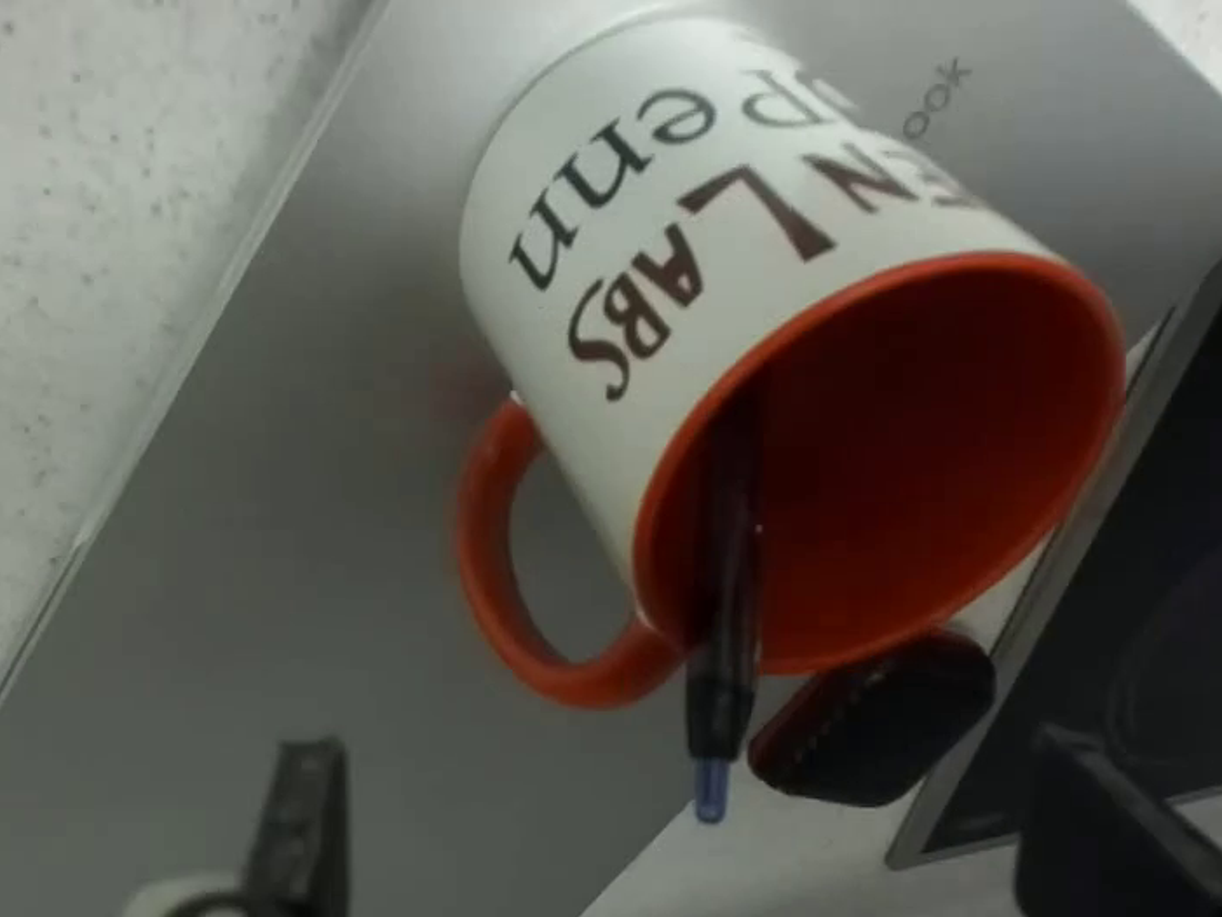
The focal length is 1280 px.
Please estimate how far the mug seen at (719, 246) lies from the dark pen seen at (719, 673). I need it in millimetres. ~67mm.
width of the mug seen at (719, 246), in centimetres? ~12.0cm.
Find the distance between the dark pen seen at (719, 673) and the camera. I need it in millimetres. ~210mm.
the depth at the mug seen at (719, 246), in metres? ~0.193m.
